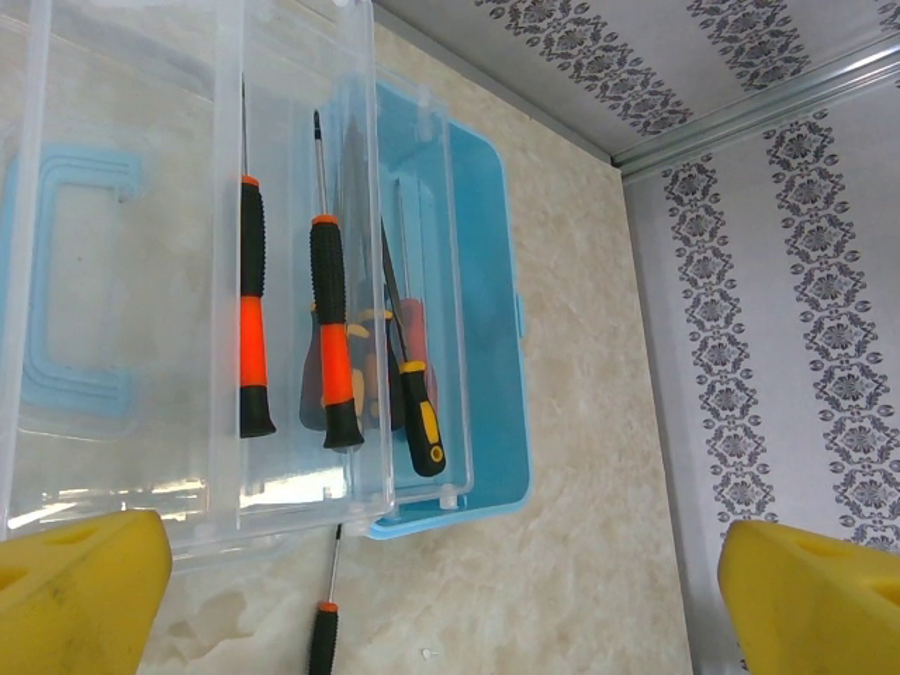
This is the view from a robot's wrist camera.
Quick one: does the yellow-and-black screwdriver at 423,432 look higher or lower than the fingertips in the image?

Higher

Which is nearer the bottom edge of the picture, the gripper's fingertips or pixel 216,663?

Pixel 216,663

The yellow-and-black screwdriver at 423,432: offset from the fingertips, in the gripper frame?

1.1 centimeters left, 9.7 centimeters down and 16.9 centimeters forward

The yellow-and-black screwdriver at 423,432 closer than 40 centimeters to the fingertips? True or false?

True

